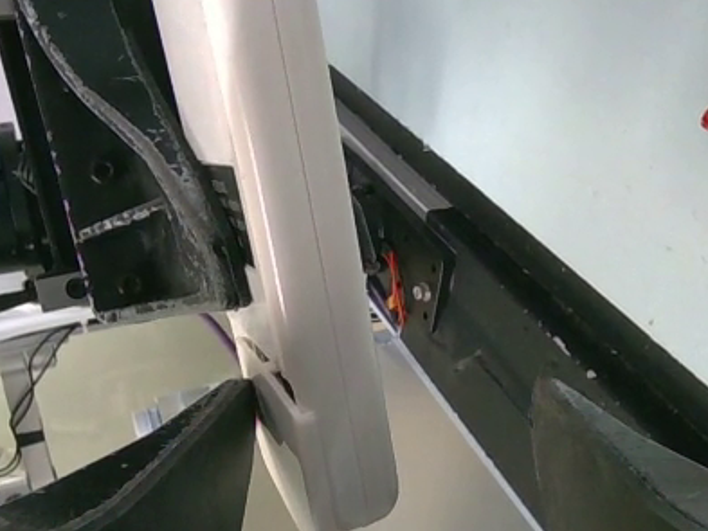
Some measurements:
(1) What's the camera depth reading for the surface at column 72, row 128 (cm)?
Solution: 18.9
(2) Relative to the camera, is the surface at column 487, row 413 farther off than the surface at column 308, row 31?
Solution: Yep
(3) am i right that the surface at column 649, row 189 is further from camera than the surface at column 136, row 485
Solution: Yep
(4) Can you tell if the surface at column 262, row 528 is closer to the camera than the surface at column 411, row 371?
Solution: Nope
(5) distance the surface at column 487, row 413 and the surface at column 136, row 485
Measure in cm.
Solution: 38.7
